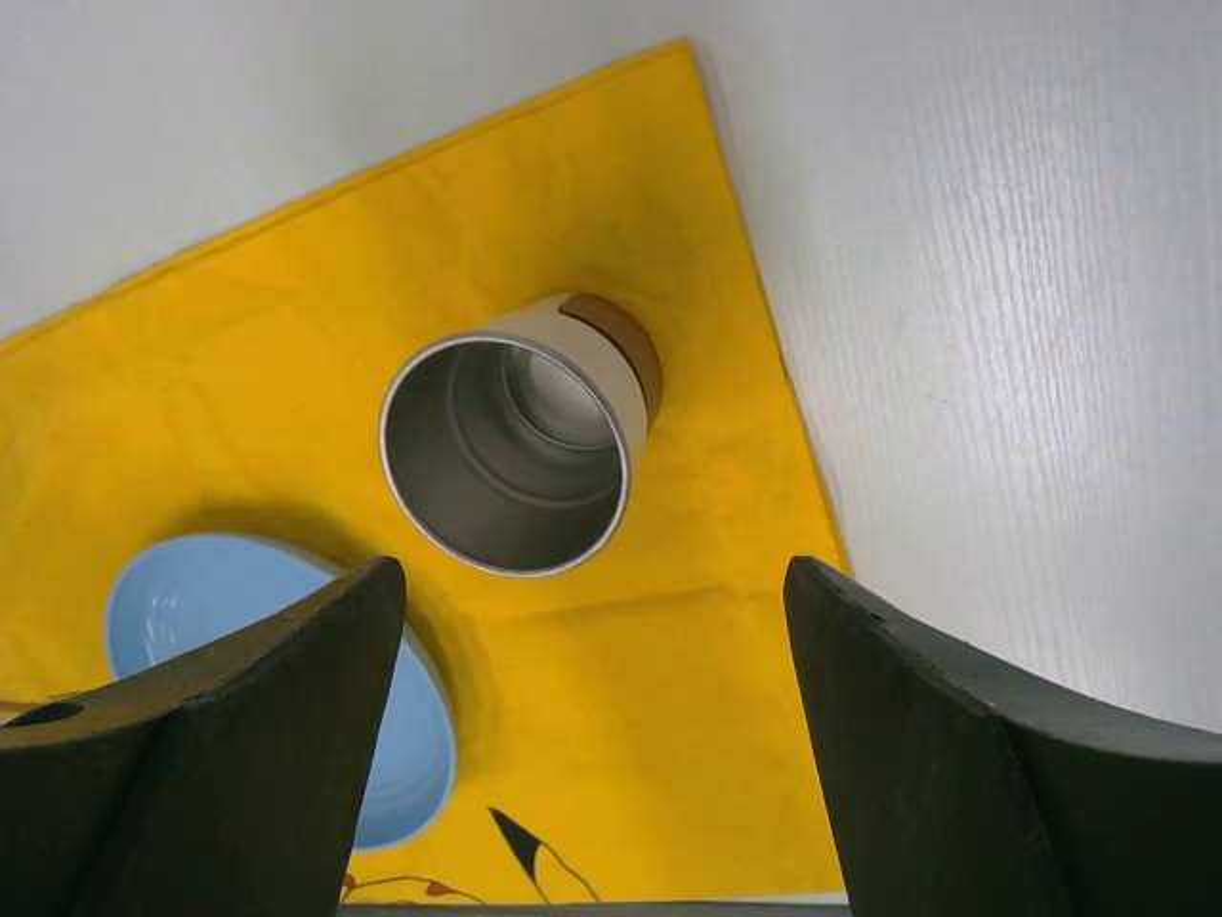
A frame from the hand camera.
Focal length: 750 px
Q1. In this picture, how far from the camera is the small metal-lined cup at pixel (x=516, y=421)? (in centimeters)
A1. 29.2 cm

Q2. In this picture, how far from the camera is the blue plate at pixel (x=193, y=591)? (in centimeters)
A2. 38.0 cm

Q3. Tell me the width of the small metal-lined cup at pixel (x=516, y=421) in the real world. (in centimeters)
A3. 9.5 cm

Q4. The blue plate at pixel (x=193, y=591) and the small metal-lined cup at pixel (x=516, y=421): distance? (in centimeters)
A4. 21.4 cm

